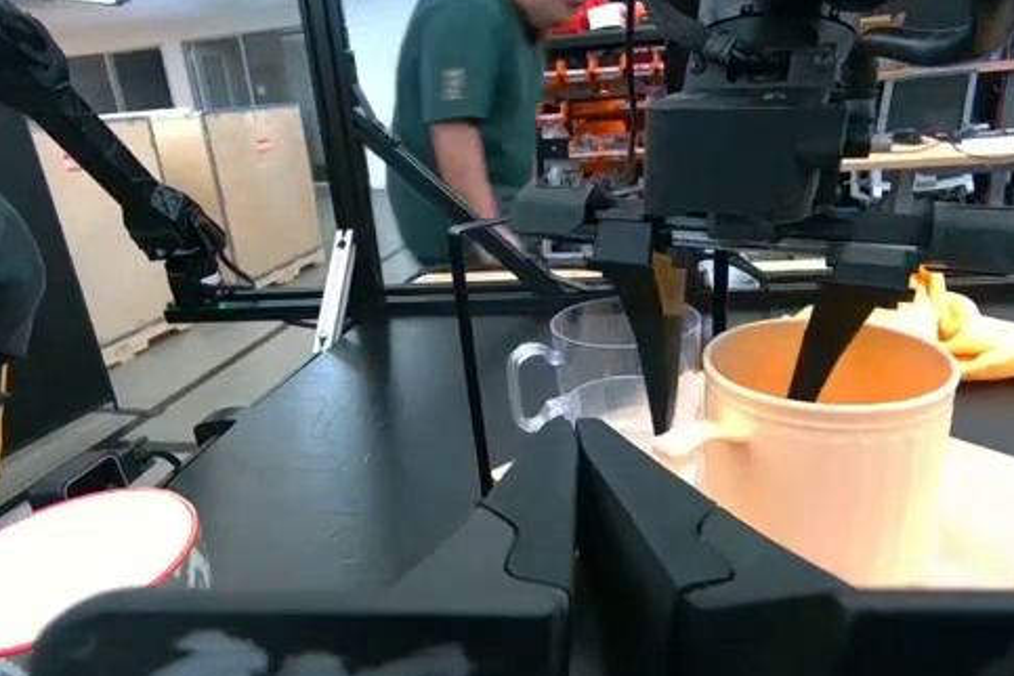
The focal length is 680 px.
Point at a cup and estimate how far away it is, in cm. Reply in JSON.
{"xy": [821, 471], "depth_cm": 22.4}
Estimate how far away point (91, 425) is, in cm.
253.3
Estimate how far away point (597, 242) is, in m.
0.263
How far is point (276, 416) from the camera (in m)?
0.561
